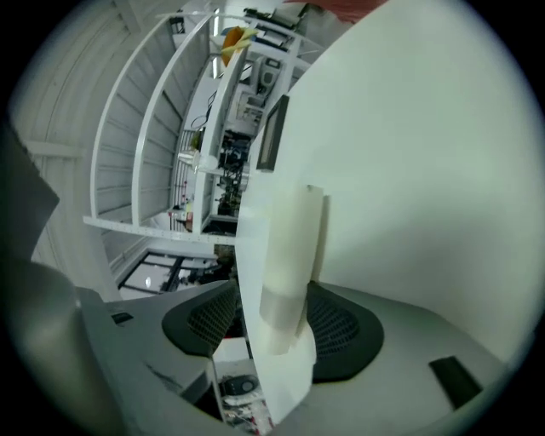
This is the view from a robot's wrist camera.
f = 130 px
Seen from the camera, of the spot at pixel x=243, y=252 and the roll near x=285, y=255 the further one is the spot at pixel x=243, y=252.
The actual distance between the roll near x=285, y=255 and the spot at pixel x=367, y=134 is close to 97 mm.
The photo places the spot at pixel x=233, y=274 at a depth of 3152 mm.
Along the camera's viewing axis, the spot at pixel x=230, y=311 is 91 mm out.
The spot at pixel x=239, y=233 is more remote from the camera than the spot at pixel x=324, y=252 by 497 mm.
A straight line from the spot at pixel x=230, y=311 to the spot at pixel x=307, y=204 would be 107 mm long.
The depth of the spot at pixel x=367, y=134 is 61 mm.
